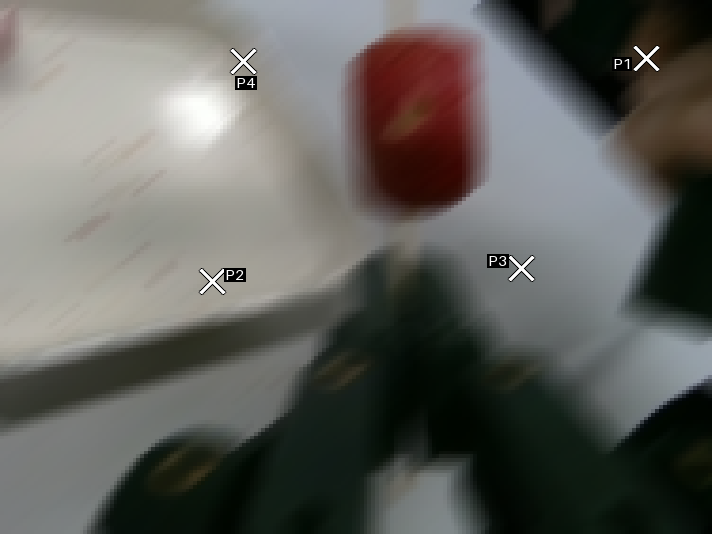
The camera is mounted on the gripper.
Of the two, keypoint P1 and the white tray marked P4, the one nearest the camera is keypoint P1.
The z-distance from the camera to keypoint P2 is 14.3 centimeters.
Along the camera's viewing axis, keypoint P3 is 22.7 centimeters out.
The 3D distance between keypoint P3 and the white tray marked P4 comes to 15.4 centimeters.
